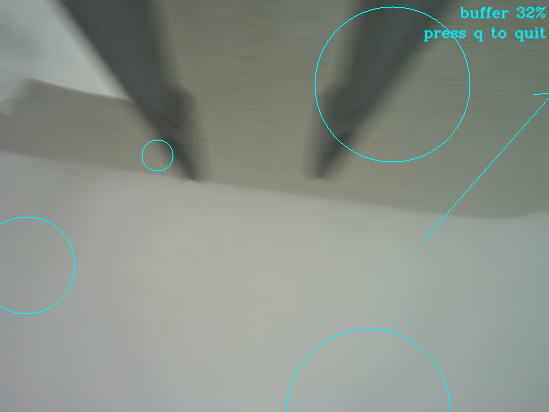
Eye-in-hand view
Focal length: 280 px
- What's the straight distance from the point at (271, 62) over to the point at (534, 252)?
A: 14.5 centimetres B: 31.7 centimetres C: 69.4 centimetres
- C
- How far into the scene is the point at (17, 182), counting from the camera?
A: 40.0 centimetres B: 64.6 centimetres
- B
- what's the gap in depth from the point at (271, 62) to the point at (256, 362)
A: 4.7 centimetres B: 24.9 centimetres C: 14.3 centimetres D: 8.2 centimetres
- B
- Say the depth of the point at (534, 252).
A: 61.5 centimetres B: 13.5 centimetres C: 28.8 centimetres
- A
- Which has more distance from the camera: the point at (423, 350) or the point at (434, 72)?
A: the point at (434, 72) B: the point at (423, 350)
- B
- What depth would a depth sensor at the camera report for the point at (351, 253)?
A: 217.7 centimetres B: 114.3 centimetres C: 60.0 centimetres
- C
